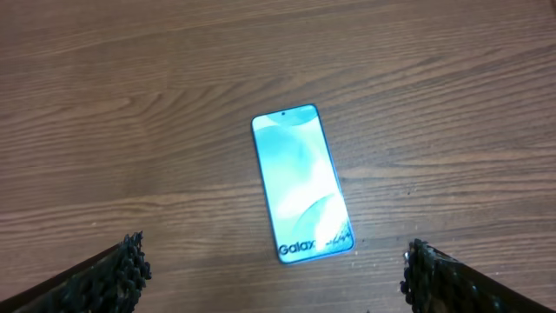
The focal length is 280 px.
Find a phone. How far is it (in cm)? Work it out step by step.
Position in the image: (307, 211)
Edge pixels: (284, 109), (318, 257)
Apparent size = √((318 - 284)² + (257 - 109)²) = 152 px
Real size ≈ 15.7 cm
Distance = focal length · real size / apparent size = 280 · 15.7 / 152 = 28.9 cm
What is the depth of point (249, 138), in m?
0.315
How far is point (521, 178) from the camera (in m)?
0.283
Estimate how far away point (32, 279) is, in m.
0.288
